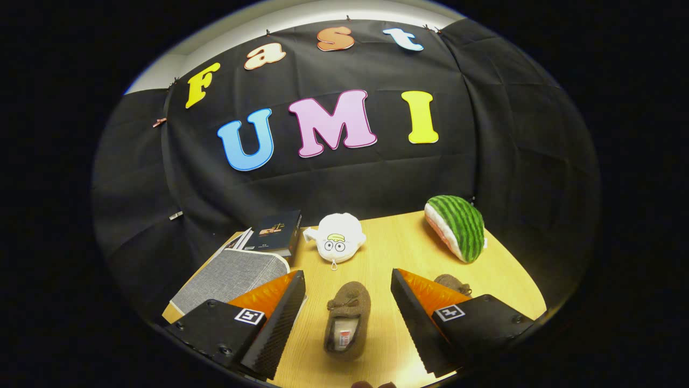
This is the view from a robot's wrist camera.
From the look of it, the surface at column 471, row 212 is 422 mm from the camera.
Of the surface at column 497, row 227 and the surface at column 333, row 287, the camera is closer to the surface at column 333, row 287.
The distance from the camera to the surface at column 275, row 131 is 710 mm.
The z-distance from the camera to the surface at column 379, row 148 is 774 mm.
In the real scene, the surface at column 333, row 287 and the surface at column 240, row 166 are separated by 774 mm, point to point.
Going straight from the surface at column 379, row 148 to the surface at column 497, row 227 covers 845 mm.
The depth of the surface at column 240, row 166 is 765 mm.
